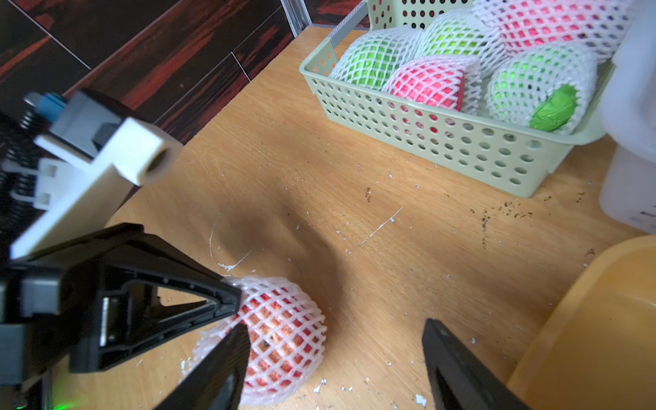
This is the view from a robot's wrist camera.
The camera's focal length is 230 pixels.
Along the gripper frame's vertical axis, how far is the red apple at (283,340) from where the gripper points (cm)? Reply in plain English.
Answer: In the tool frame, the vertical correction needed to align with the red apple at (283,340) is 5.9 cm down.
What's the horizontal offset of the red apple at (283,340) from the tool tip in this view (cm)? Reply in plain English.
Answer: The arm's lateral step to align the jaws with the red apple at (283,340) is 3.4 cm to the left.
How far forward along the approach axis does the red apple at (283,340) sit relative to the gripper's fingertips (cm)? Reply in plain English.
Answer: Projected onto the approach axis, the distance from the fingertips to the red apple at (283,340) comes to 3.7 cm.
